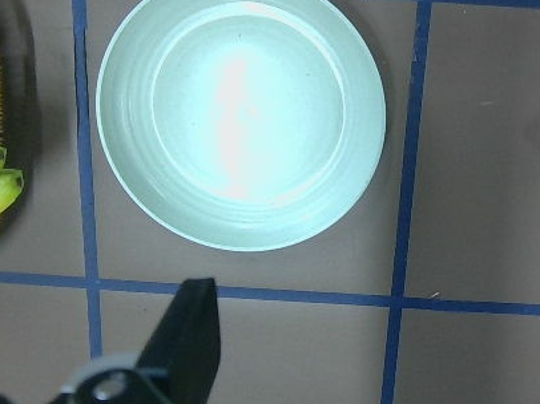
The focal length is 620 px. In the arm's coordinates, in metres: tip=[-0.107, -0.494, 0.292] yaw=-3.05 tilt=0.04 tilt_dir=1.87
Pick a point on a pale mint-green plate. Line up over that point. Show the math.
Pale mint-green plate: pixel (240, 95)
Where the gripper would land: (381, 98)
Offset right in the image: about -0.098 m
Offset up in the image: about 0.001 m
Image right, in the arm's axes = (cos(yaw), sin(yaw)) = (cos(-3.05), sin(-3.05)) = (-0.996, -0.091)
Image up, in the arm's axes = (-sin(yaw), cos(yaw)) = (0.091, -0.996)
Move = offset right * image right + offset up * image up = -0.098 * (-0.996, -0.091) + 0.001 * (0.091, -0.996) = (0.098, 0.008) m
Goal = tip + move = (-0.107, -0.494) + (0.098, 0.008) = (-0.009, -0.486) m
Distance to move = sqrt(0.098^2 + 0.008^2) = 0.098 m
Lined up to begin with (within 0.02 m)? 0.098 >= 0.02, so no
